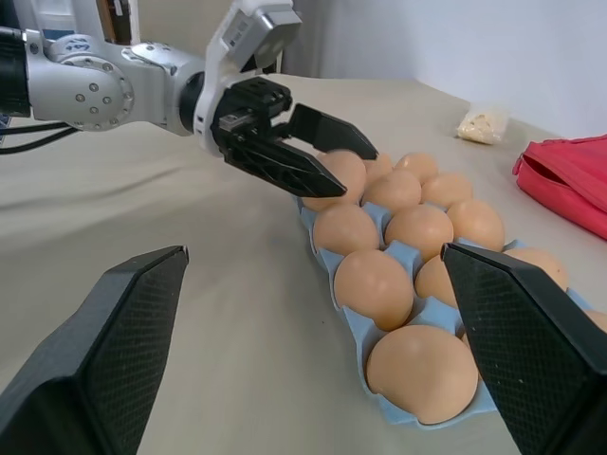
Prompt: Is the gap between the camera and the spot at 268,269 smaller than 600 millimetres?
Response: Yes

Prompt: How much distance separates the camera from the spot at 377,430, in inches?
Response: Roughly 6.6 inches

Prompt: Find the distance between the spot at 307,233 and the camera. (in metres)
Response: Roughly 0.299 metres

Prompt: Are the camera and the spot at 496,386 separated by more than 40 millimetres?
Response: Yes

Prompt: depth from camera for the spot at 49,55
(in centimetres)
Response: Roughly 23.8 centimetres

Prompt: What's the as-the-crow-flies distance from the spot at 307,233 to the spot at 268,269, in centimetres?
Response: Roughly 5.6 centimetres

